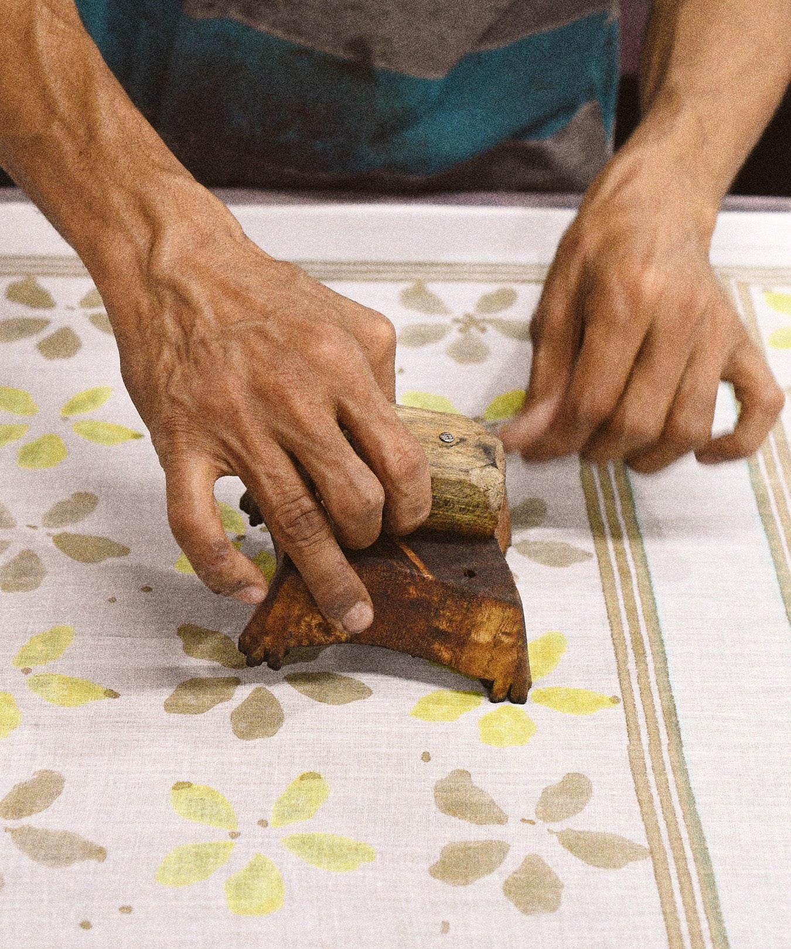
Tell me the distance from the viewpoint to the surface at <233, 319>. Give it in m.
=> approx. 0.579 m
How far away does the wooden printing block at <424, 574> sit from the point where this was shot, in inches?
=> approx. 23.1 in
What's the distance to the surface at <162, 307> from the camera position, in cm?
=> approx. 58.9 cm
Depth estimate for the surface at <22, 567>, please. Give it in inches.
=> approx. 24.9 in
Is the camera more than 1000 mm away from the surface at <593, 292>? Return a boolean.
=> false
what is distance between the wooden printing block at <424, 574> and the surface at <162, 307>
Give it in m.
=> approx. 0.145 m
